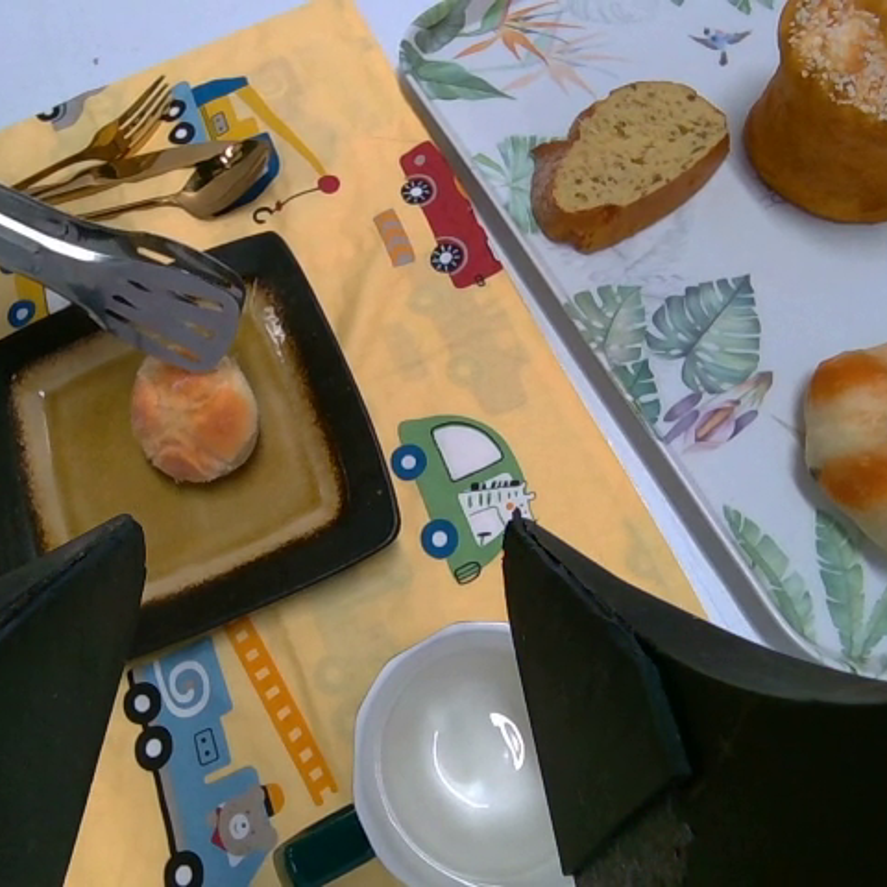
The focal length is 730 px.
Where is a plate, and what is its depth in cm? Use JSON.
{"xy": [357, 523], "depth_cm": 33.8}
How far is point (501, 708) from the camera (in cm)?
23.5
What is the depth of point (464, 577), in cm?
34.5
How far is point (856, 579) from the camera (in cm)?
31.7
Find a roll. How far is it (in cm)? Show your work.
Position in the image: (191, 416)
Opposite edges: (132, 420), (257, 420)
Apparent size = 257 - 132 = 125 px
Physical size ≈ 6.1 cm
Distance = focal length · physical size / apparent size = 730 · 6.1 / 125 = 35.6 cm
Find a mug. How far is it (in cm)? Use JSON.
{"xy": [473, 765], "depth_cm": 23.0}
